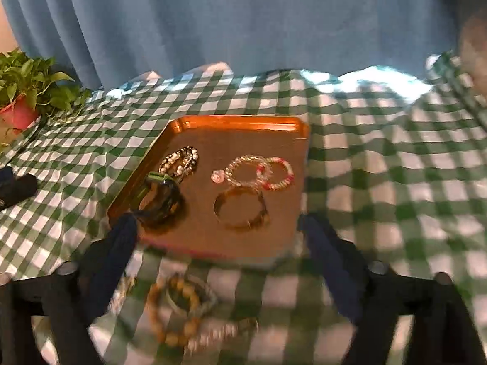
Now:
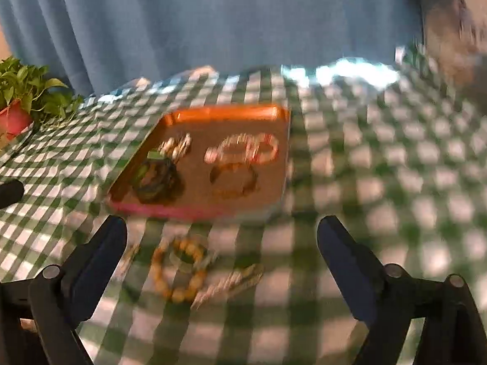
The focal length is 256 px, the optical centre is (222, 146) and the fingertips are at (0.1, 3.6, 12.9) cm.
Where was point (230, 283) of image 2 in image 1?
[224, 335]
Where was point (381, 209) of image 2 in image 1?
[399, 260]
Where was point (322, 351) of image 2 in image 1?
out of view
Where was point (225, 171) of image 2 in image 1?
[232, 197]
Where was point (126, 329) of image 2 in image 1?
[120, 364]
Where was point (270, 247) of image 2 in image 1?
[271, 299]
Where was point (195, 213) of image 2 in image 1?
[195, 248]
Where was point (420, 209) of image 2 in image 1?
[438, 262]
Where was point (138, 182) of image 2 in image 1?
[137, 204]
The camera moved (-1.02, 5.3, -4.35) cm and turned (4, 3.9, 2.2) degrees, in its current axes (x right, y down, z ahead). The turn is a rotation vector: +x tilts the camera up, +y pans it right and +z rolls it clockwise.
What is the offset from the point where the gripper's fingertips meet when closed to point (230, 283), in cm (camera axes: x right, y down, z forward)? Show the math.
Same point in image 1: (224, 335)
Lens distortion: too large to triangulate
Depth by eye ≈ 21.9 cm
Right of the camera ≈ 0.8 cm
Down from the camera ≈ 13.1 cm
Offset = (right, down, depth) − fingertips = (0.8, 13.1, 21.9) − (0.1, 3.6, 12.9) = (0.7, 9.5, 9.0) cm
Between the fingers? no
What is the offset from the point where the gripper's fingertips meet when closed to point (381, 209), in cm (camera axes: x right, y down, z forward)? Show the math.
Same point in image 1: (399, 260)
Lens distortion: too large to triangulate
Depth by eye ≈ 23.1 cm
Right of the camera ≈ 17.2 cm
Down from the camera ≈ 6.7 cm
Offset = (right, down, depth) − fingertips = (17.2, 6.7, 23.1) − (0.1, 3.6, 12.9) = (17.1, 3.1, 10.2) cm
Between the fingers? no
